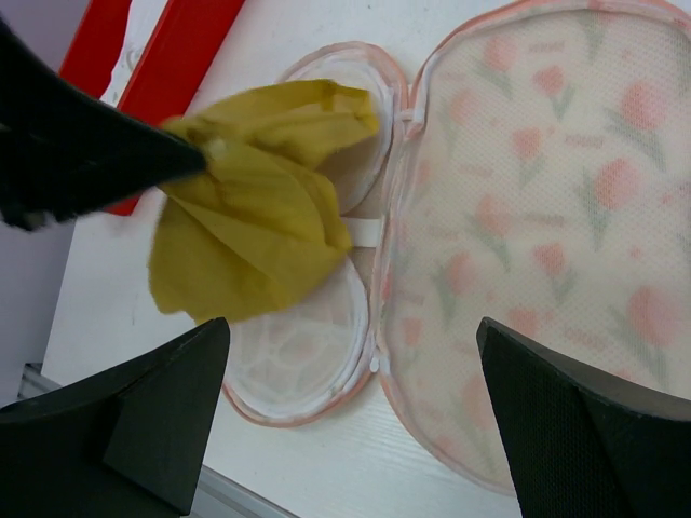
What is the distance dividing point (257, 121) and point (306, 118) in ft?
0.11

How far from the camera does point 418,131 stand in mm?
317

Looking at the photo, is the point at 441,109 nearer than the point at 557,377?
No

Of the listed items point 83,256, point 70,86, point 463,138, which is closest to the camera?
point 70,86

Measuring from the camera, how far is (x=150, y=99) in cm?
51.2

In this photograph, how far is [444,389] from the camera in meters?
0.27

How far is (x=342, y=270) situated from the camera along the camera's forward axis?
0.33 meters

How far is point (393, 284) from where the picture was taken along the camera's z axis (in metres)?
0.31

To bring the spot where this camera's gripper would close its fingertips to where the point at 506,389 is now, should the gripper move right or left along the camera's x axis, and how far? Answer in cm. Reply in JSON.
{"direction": "right", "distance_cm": 4.5}

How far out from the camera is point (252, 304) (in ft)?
1.01

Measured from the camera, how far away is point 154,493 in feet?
0.31

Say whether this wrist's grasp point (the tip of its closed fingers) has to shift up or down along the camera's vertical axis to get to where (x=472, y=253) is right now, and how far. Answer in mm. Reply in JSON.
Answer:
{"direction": "up", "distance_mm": 26}

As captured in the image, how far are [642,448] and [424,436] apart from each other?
22.4 centimetres

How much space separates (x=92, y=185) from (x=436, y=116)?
0.23 metres

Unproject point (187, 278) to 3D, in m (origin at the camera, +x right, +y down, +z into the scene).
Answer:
(-0.114, 0.009, 0.289)

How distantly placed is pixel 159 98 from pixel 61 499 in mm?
549

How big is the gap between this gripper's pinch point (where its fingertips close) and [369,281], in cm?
17.1

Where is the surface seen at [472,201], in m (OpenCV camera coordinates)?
(0.080, -0.044, 0.287)

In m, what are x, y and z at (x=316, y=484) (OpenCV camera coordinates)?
(-0.028, 0.166, 0.322)

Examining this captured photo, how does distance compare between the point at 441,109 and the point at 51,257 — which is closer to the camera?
the point at 441,109

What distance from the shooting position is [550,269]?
0.25 metres

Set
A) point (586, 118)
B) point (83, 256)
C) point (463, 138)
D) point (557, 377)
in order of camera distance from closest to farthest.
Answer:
1. point (557, 377)
2. point (586, 118)
3. point (463, 138)
4. point (83, 256)

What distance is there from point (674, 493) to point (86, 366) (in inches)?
26.89

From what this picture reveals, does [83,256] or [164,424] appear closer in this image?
[164,424]

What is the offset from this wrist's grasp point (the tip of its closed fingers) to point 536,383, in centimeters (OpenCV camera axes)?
(4.5, 1.0, -4.8)

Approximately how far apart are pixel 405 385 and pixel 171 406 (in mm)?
209

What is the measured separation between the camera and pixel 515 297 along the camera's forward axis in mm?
260
